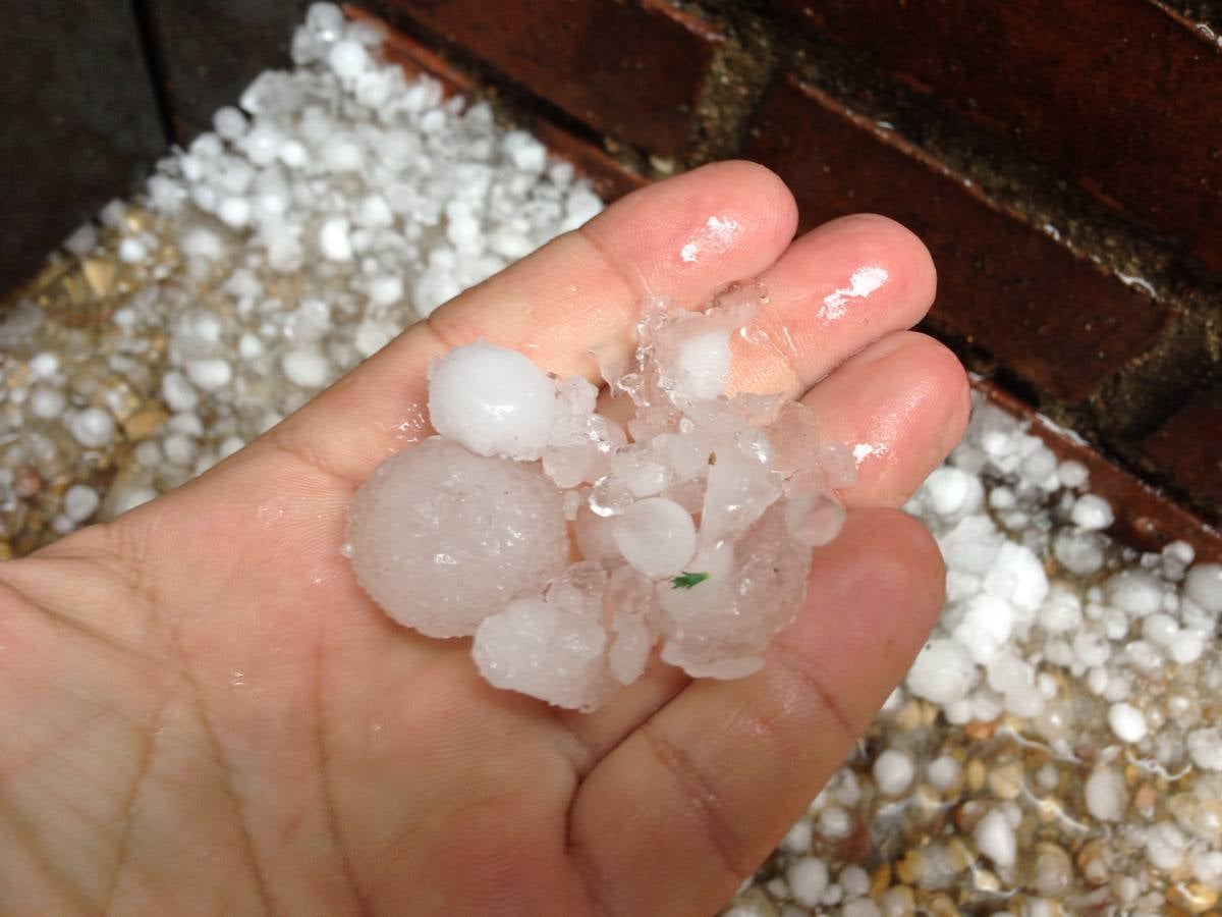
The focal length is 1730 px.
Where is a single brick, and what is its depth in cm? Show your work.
Location: (963, 243)
Opposite edges: (762, 106), (1128, 360)
Apparent size = sqrt((1128 - 762)^2 + (360 - 106)^2) = 446 px
Real size: about 18.5 cm
Depth = focal length * real size / apparent size = 1730 * 18.5 / 446 = 71.8 cm
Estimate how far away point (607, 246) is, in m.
0.631
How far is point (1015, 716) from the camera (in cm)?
71.2
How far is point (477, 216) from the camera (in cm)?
80.8
